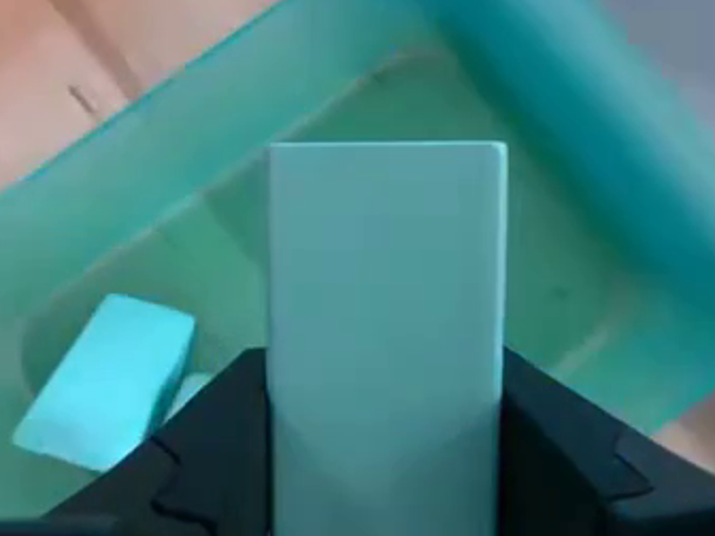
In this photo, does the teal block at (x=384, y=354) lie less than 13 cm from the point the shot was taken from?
Yes.
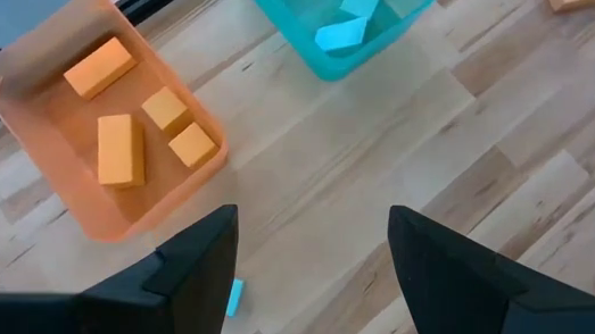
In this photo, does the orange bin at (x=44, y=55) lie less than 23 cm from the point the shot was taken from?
No.
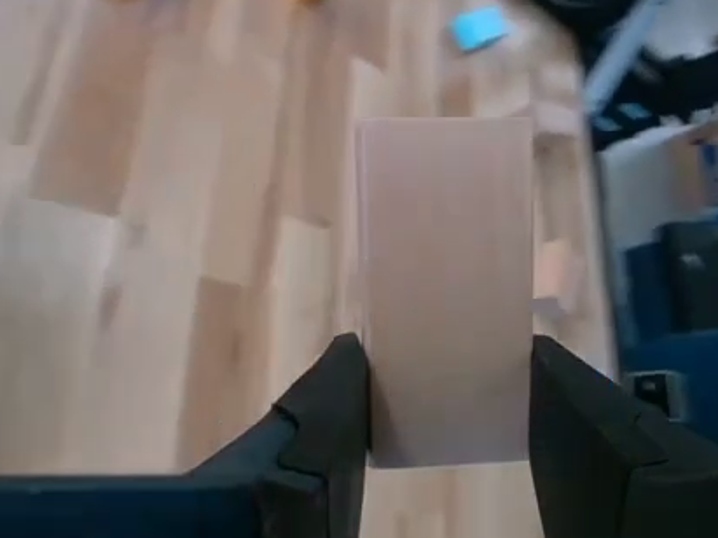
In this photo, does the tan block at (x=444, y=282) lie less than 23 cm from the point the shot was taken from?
Yes.
